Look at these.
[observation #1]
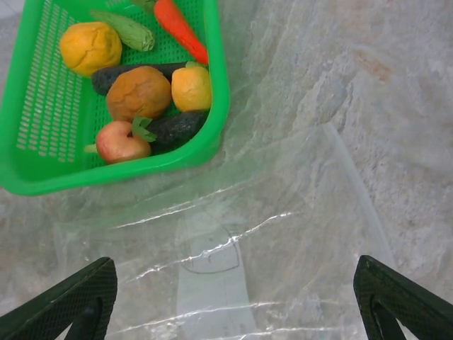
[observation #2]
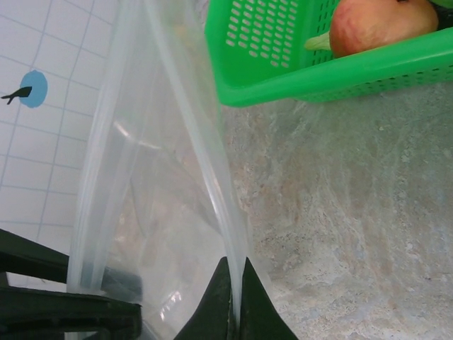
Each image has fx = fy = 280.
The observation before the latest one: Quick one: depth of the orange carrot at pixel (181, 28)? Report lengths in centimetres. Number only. 36.7
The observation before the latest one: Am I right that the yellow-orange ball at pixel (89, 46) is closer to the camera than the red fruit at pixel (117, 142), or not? No.
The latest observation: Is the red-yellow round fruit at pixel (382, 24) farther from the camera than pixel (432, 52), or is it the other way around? red-yellow round fruit at pixel (382, 24)
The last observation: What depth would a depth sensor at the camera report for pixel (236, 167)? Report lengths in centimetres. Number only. 32.6
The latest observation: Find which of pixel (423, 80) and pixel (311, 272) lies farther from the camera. pixel (311, 272)
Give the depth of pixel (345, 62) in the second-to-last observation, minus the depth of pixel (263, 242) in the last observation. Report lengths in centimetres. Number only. 5.8
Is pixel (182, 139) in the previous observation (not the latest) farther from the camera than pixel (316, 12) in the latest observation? Yes.
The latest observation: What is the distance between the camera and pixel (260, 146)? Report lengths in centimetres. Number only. 30.3
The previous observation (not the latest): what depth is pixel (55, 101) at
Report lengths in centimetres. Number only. 36.4
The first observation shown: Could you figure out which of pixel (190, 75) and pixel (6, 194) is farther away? pixel (6, 194)
